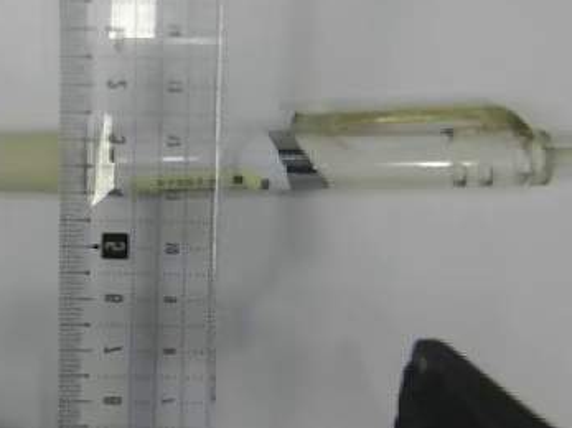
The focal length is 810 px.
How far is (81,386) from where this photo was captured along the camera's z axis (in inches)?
5.99

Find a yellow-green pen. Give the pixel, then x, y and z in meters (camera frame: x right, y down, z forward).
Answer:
(206, 158), at (-0.015, -0.010, 0.151)

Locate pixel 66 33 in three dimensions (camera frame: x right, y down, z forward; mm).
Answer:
(-40, -33, 144)

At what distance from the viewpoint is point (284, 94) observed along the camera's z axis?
0.160m

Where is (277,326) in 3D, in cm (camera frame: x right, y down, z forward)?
(-0.2, 2.3, 16.8)

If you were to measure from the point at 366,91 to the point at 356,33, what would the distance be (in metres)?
0.011

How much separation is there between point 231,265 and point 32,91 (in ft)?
0.173

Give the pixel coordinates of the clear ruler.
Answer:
[140,279]

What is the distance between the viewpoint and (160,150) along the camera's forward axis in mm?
149

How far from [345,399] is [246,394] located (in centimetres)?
2.1

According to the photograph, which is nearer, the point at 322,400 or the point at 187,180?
the point at 187,180

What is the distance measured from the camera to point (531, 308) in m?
0.174

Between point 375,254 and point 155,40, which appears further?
point 375,254

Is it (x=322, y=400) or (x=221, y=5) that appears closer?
(x=221, y=5)

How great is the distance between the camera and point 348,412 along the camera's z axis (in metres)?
0.173

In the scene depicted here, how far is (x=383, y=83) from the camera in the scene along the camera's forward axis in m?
0.162

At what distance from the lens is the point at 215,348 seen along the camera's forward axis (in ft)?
0.513

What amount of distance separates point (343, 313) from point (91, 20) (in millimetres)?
77

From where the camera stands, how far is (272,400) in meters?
0.170
